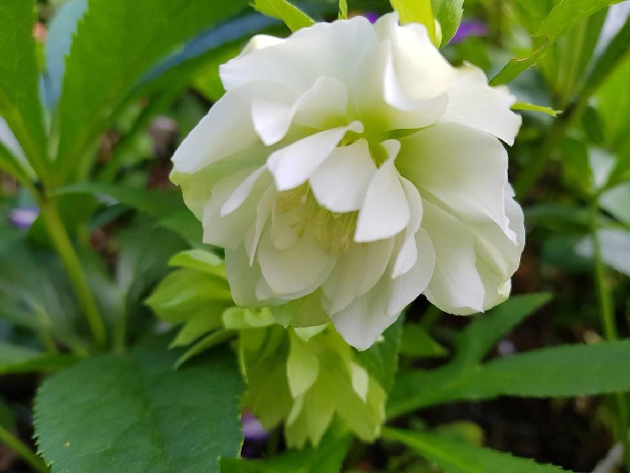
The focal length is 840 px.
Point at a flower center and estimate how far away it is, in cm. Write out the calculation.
Pixel: (319, 218)
Edges: (279, 193), (351, 242)
Size in pixels = √((351 - 279)² + (242 - 193)²) = 87 px
Real size ≈ 1.7 cm
Depth = focal length · real size / size in pixels = 840 · 1.7 / 87 = 16.4 cm
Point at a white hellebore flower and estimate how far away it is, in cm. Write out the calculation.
Pixel: (355, 177)
Edges: (199, 124), (522, 232)
Size in pixels = √((522 - 199)² + (232 - 124)²) = 341 px
Real size ≈ 6.2 cm
Depth = focal length · real size / size in pixels = 840 · 6.2 / 341 = 15.3 cm
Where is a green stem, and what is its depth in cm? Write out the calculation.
Pixel: (72, 267)
Edges: (43, 197), (104, 345)
Size in pixels = √((104 - 43)² + (345 - 197)²) = 160 px
Real size ≈ 4.9 cm
Depth = focal length · real size / size in pixels = 840 · 4.9 / 160 = 25.7 cm
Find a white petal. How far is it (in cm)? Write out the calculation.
Pixel: (305, 57)
Edges: (221, 78), (377, 38)
Size in pixels = √((377 - 221)² + (78 - 38)²) = 161 px
Real size ≈ 2.8 cm
Depth = focal length · real size / size in pixels = 840 · 2.8 / 161 = 14.6 cm
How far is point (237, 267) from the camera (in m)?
0.166
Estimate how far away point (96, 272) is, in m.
0.301
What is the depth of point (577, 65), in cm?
27.1
